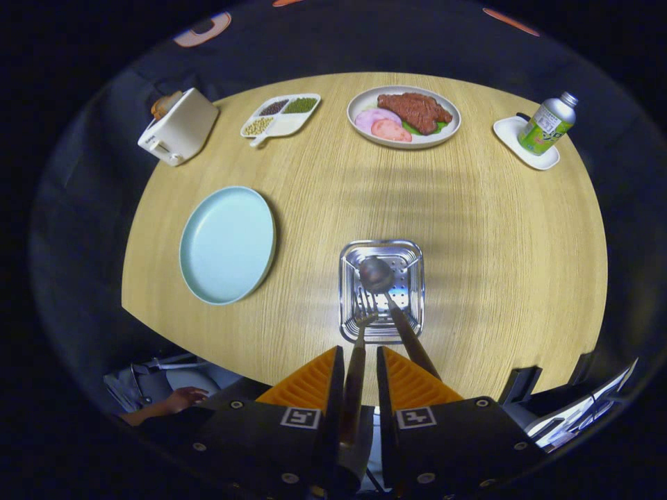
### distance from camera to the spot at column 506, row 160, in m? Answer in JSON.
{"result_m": 0.283}

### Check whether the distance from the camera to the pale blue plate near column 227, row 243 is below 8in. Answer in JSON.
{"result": false}

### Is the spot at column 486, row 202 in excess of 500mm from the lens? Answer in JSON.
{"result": false}

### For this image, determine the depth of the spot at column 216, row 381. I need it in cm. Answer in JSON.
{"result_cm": 71.5}

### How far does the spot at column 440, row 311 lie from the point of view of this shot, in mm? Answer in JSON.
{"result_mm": 265}

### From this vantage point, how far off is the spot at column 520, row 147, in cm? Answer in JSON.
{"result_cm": 27.3}

